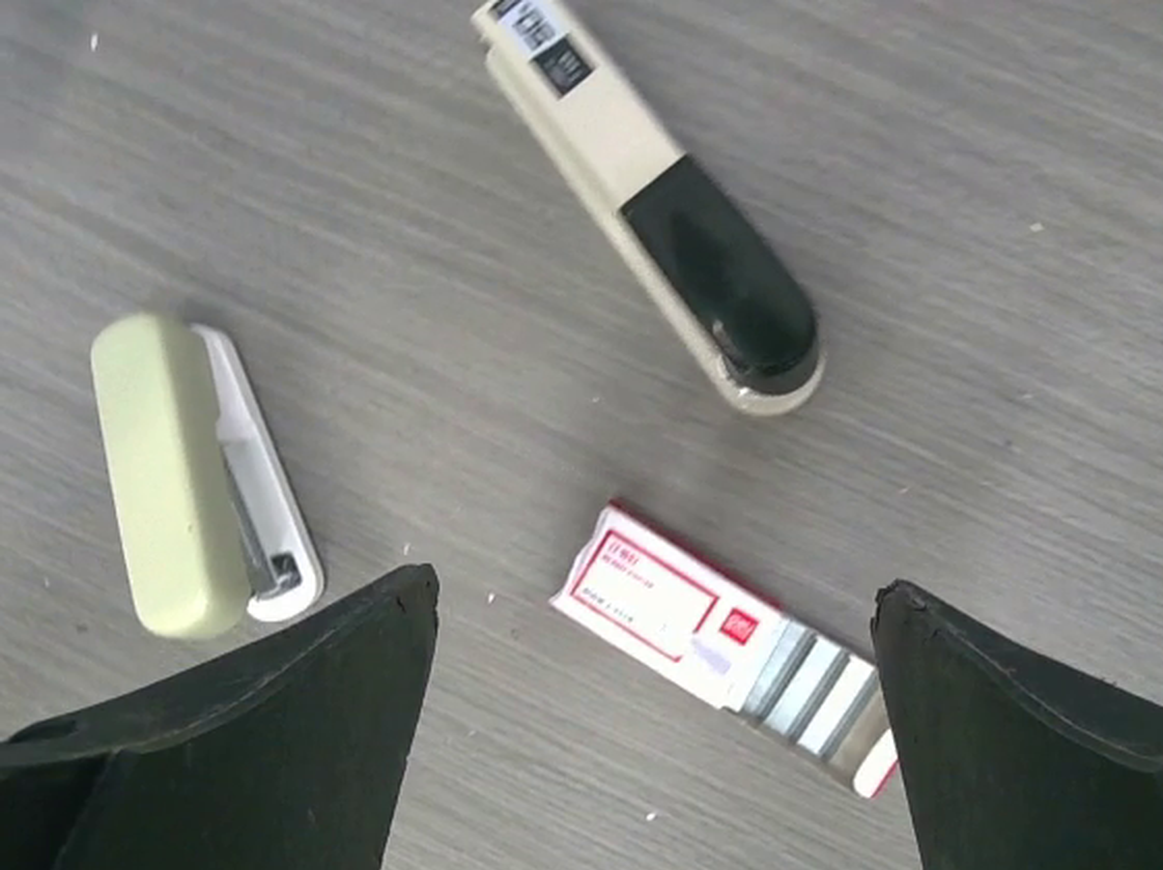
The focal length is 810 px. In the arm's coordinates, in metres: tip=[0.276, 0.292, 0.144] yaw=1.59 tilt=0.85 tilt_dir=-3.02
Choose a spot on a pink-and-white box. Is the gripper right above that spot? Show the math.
Pink-and-white box: at (674, 601)
Where the gripper would land: (704, 538)
Gap right in the image ≈ -0.009 m
Gap up in the image ≈ -0.021 m
Image right, in the arm's axes = (cos(yaw), sin(yaw)) = (cos(1.59), sin(1.59)) = (-0.019, 1.000)
Image up, in the arm's axes = (-sin(yaw), cos(yaw)) = (-1.000, -0.019)
Move = gap right × image right + gap up × image up = -0.009 × (-0.019, 1.000) + (-0.021) × (-1.000, -0.019) = (0.021, -0.009) m
Goal = tip + move = (0.276, 0.292) + (0.021, -0.009) = (0.297, 0.283) m
Length of the move = √(0.021² + (-0.009)²) = 0.023 m
Lined up (within 0.02 m)? 0.023 ≥ 0.02, so no
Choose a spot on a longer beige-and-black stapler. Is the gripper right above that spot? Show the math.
Longer beige-and-black stapler: at (643, 197)
Where the gripper would land: (704, 538)
Gap right in the image ≈ -0.013 m
Gap up in the image ≈ 0.095 m
Image right, in the arm's axes = (cos(yaw), sin(yaw)) = (cos(1.59), sin(1.59)) = (-0.019, 1.000)
Image up, in the arm's axes = (-sin(yaw), cos(yaw)) = (-1.000, -0.019)
Move = gap right × image right + gap up × image up = -0.013 × (-0.019, 1.000) + 0.095 × (-1.000, -0.019) = (-0.095, -0.015) m
Goal = tip + move = (0.276, 0.292) + (-0.095, -0.015) = (0.181, 0.277) m
Length of the move = √((-0.095)² + (-0.015)²) = 0.096 m
Lined up (within 0.02 m)? 0.096 ≥ 0.02, so no
